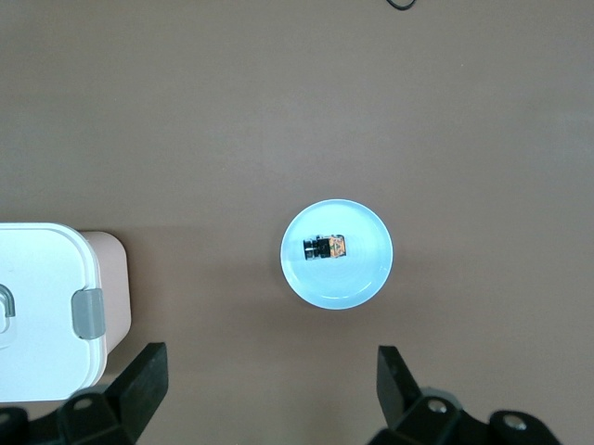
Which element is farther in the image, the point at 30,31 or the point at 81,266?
the point at 30,31

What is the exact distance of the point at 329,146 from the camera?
0.60 meters

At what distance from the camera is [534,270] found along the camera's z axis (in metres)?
0.61

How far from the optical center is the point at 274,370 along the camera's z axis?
2.067 ft

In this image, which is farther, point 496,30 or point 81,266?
point 496,30

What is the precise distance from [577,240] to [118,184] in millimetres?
785

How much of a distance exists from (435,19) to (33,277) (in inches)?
27.57

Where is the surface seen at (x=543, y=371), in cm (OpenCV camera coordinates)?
(42.8, 25.9, 62.3)

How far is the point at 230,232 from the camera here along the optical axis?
611 millimetres

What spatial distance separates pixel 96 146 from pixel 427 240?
58.0 cm

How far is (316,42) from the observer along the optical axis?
0.58 meters

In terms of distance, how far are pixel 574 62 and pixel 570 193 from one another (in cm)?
21.2

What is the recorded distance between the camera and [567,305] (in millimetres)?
613

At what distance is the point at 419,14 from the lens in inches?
22.68

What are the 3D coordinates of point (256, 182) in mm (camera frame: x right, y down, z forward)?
(-72, -70, 603)

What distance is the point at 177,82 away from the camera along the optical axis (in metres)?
0.59

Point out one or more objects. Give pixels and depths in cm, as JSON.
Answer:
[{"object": "orange switch", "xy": [324, 247], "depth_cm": 58.7}, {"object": "box", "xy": [46, 302], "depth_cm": 46.0}]
